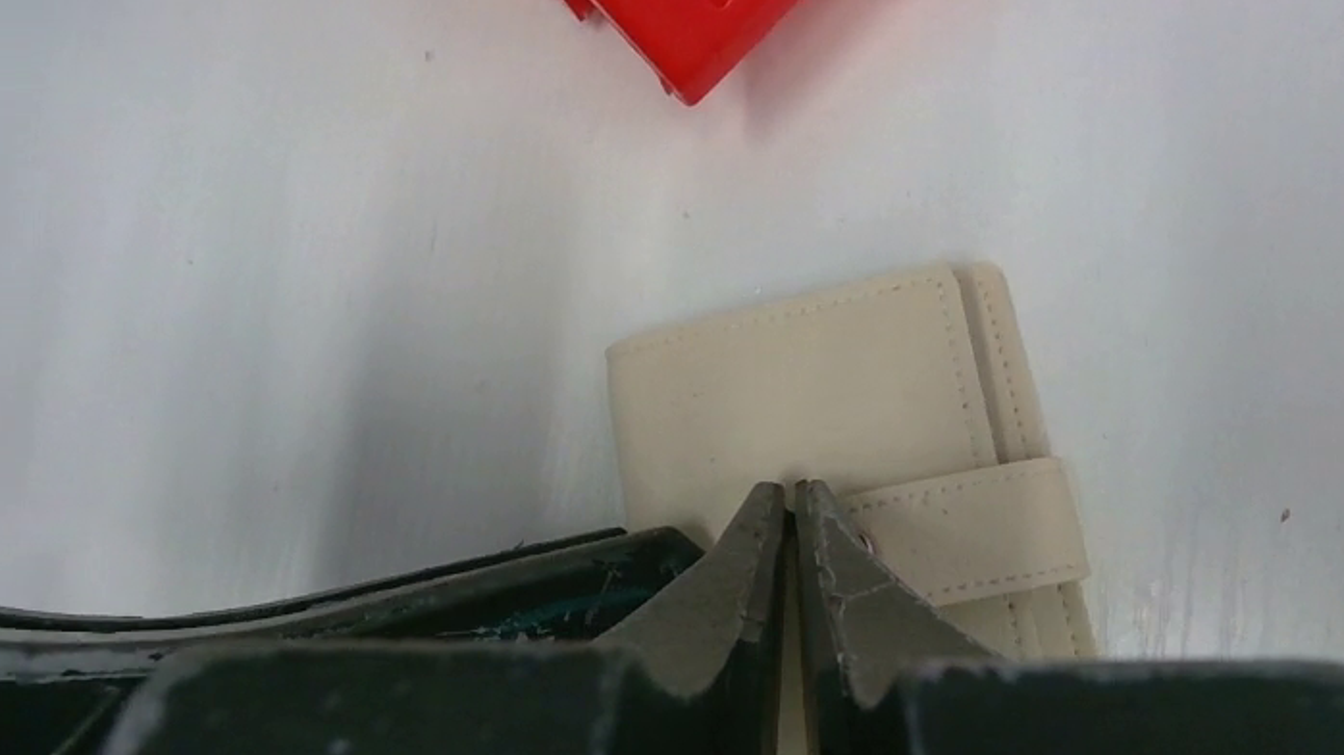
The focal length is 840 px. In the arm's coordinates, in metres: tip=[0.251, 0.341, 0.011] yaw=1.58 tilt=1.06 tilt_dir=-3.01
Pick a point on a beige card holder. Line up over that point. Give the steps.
Beige card holder: pixel (853, 386)
Where the gripper would land: (795, 498)
Error right in the picture ≈ 0.011 m
Error up in the picture ≈ 0.021 m
Picture right, in the arm's axes = (cos(yaw), sin(yaw)) = (cos(1.58), sin(1.58)) = (-0.009, 1.000)
Picture up, in the arm's axes = (-sin(yaw), cos(yaw)) = (-1.000, -0.009)
Move = error right * picture right + error up * picture up = 0.011 * (-0.009, 1.000) + 0.021 * (-1.000, -0.009) = (-0.021, 0.011) m
Goal = tip + move = (0.251, 0.341) + (-0.021, 0.011) = (0.230, 0.352) m
Length of the move = sqrt((-0.021)^2 + 0.011^2) = 0.024 m
Lined up already (within 0.02 m)? 0.024 >= 0.02, so no
